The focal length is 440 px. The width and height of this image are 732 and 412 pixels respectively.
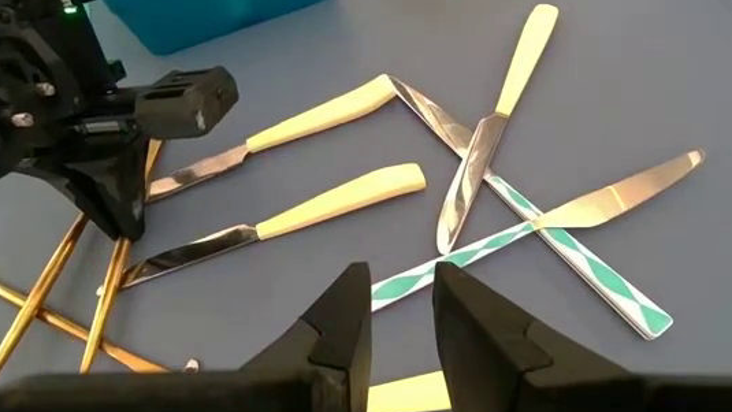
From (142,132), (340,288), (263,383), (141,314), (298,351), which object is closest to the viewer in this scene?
(263,383)

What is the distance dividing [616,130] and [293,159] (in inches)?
8.36

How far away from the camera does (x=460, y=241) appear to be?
26.4 cm

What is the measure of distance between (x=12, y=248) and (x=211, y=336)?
167 millimetres

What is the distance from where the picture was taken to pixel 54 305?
10.81 inches

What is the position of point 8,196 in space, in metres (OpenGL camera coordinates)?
(-0.263, 0.007, -0.322)

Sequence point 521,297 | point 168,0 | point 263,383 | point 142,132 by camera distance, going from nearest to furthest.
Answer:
1. point 263,383
2. point 142,132
3. point 521,297
4. point 168,0

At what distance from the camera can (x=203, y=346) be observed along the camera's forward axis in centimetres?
25.1

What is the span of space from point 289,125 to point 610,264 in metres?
0.219

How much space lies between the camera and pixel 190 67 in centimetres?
36.4

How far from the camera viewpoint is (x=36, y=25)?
0.652ft

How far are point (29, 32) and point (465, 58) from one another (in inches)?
10.43

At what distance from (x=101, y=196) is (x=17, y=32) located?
92 mm

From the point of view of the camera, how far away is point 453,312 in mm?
87

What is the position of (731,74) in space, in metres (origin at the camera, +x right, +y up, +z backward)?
(0.243, 0.087, -0.300)

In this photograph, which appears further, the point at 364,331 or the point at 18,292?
the point at 18,292

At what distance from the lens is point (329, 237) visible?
0.276 m

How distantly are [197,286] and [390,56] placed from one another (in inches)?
8.54

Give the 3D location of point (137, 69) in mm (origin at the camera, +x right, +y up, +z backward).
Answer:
(-191, 114, -371)

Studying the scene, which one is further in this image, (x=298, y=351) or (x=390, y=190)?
(x=390, y=190)

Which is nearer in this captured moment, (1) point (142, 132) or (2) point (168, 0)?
(1) point (142, 132)

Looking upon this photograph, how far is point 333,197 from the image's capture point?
0.917 ft

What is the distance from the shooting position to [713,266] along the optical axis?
9.50 inches
